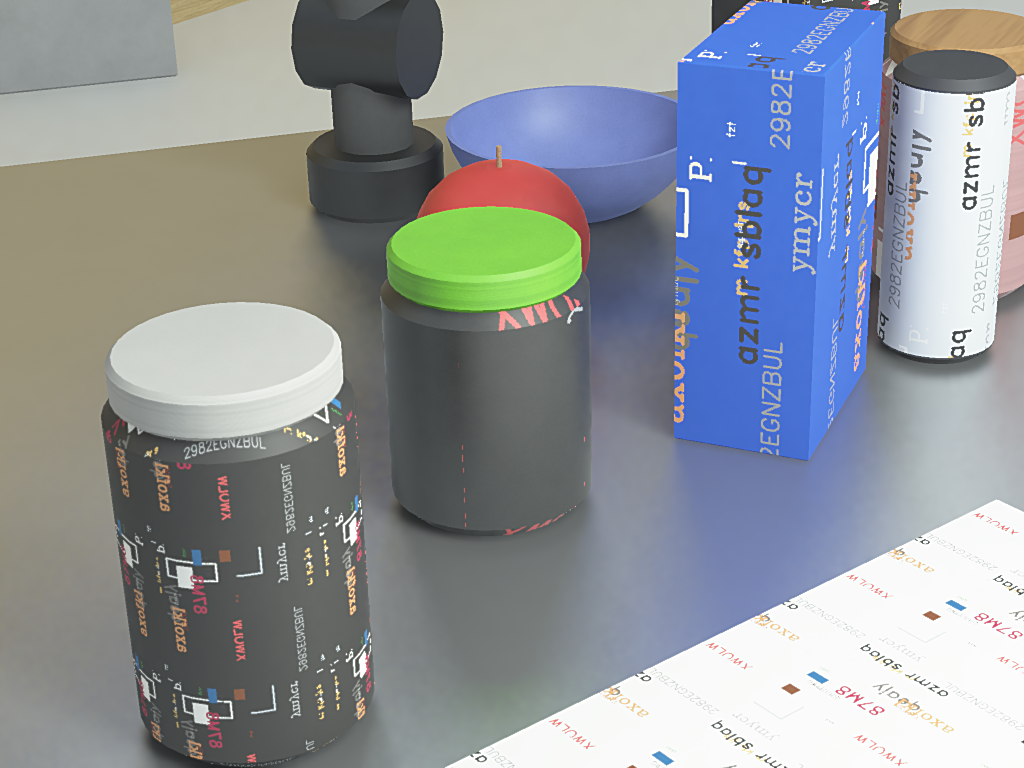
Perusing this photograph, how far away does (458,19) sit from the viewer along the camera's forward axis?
3.756 m

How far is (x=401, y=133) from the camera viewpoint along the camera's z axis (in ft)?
3.525

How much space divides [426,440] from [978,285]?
280 millimetres

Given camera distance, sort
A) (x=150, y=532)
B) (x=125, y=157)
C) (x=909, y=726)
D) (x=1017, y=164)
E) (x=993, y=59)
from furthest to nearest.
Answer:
1. (x=125, y=157)
2. (x=1017, y=164)
3. (x=993, y=59)
4. (x=909, y=726)
5. (x=150, y=532)

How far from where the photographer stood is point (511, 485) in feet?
2.479

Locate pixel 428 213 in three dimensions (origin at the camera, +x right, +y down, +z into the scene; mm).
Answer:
(-39, -80, 920)

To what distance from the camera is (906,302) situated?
88.9 centimetres

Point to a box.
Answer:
[775,224]

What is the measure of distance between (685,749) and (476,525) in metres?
0.152

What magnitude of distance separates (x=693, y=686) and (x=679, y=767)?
0.046 metres

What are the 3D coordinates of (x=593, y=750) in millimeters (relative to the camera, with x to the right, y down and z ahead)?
(27, 120, 645)

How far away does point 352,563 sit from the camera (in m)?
0.631

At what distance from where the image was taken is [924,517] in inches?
30.51

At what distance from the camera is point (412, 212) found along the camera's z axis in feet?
3.533

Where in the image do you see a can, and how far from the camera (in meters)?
(945, 204), 0.861 meters

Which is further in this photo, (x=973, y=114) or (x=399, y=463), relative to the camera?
(x=973, y=114)

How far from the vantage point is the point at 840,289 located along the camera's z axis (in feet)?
2.705

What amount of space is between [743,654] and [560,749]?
0.275ft

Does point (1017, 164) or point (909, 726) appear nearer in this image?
point (909, 726)
